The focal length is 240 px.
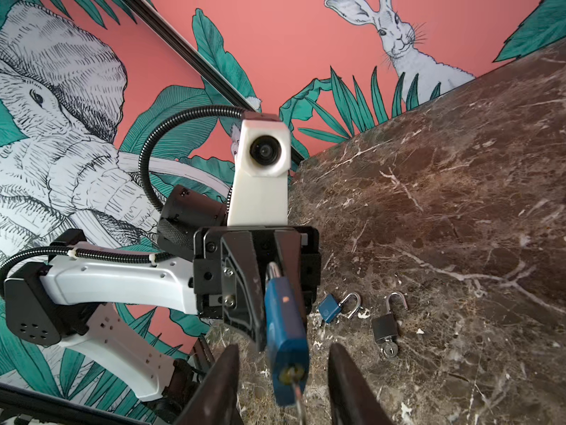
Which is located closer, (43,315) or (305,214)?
(43,315)

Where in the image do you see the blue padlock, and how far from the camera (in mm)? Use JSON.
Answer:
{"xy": [284, 328], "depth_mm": 102}

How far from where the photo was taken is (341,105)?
0.711 meters

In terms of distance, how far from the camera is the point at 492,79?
0.426 metres

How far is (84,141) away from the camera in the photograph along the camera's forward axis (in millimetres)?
681

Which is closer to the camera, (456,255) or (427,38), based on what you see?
(456,255)

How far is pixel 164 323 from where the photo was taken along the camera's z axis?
0.748 meters

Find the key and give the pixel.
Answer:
(298, 401)

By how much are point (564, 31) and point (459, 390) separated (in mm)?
530

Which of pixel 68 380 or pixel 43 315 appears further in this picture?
pixel 68 380

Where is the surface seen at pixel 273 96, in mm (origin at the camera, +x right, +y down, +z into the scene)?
(-32, -368, 826)

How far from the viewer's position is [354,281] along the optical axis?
0.408 metres

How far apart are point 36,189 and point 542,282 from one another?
0.991m

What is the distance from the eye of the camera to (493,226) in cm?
29.1

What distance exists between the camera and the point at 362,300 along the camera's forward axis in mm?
373

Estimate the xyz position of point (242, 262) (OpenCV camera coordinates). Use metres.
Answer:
(-0.026, 0.030, 0.147)

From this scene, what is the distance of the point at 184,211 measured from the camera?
242mm

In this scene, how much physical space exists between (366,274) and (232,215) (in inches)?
11.55

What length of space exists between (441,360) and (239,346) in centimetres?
44.9
